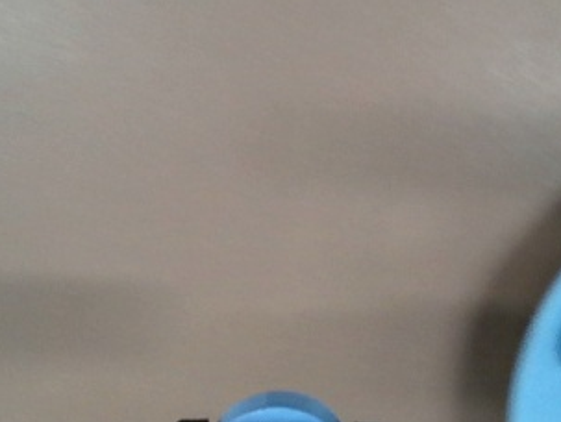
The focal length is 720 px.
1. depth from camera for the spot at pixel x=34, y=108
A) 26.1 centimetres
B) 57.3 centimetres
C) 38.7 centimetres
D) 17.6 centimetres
A
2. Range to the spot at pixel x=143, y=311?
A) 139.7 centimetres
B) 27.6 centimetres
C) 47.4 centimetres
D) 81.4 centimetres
B
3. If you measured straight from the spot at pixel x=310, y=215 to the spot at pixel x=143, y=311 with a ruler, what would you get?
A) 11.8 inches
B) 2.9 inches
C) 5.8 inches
B
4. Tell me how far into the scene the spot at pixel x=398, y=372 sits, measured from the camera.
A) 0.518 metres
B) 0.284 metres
B
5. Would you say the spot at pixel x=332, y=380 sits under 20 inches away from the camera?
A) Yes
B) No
A
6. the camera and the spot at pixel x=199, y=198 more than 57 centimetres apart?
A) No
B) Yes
A
